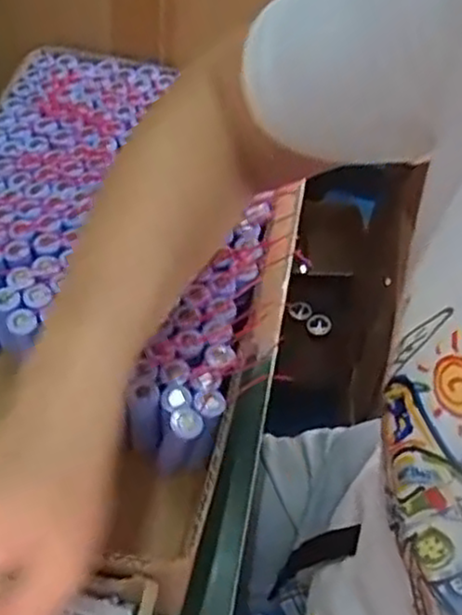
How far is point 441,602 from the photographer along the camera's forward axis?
0.28 metres

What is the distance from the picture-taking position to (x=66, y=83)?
22.33 inches

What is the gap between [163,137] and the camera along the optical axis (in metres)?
0.39

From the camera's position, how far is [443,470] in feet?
0.91

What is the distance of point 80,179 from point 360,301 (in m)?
0.95

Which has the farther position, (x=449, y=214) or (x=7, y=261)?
(x=7, y=261)

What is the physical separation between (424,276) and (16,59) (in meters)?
0.49

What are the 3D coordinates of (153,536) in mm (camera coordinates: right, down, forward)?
(-46, 139, 416)

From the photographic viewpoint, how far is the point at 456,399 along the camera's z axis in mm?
272

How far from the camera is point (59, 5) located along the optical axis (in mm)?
646

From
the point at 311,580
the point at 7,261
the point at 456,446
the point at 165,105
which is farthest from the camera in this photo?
the point at 311,580

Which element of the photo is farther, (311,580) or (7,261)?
(311,580)

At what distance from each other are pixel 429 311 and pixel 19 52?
0.50 meters

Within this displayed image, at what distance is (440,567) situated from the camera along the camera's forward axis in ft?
0.92

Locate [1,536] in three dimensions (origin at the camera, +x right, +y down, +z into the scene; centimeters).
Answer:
(-8.2, 8.1, 24.0)

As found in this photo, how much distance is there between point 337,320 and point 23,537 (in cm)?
118.1

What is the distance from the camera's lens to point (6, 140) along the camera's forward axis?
1.729 ft

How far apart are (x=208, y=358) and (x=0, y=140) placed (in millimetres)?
235

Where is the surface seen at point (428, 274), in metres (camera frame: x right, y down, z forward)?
(0.078, -0.011, 0.305)

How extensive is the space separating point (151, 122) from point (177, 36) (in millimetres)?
206

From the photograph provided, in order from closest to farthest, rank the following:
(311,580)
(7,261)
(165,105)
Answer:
(165,105)
(7,261)
(311,580)

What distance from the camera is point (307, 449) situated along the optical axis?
63.2 centimetres
